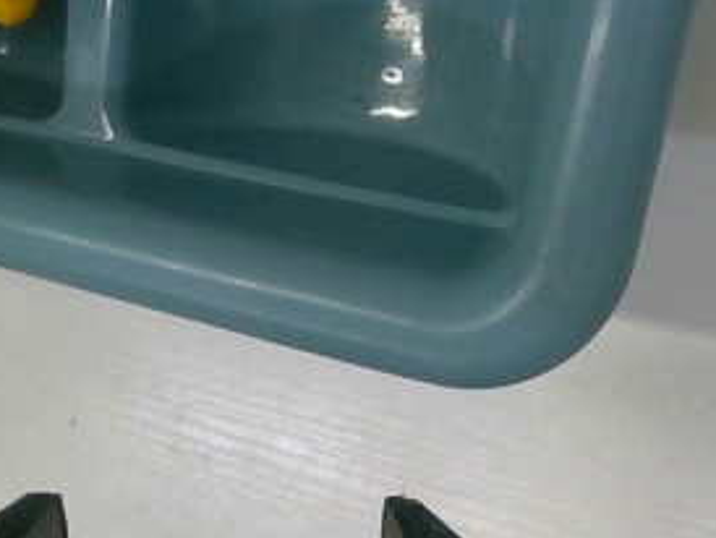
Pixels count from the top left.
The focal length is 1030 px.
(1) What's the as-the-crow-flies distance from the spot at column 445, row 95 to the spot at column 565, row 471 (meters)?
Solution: approximately 0.106 metres
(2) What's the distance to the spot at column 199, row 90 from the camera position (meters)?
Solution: approximately 0.271 metres
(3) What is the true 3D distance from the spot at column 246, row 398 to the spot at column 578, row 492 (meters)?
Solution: approximately 0.103 metres
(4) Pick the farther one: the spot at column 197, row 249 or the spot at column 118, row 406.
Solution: the spot at column 118, row 406
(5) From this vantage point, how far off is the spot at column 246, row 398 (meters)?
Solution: approximately 0.317 metres
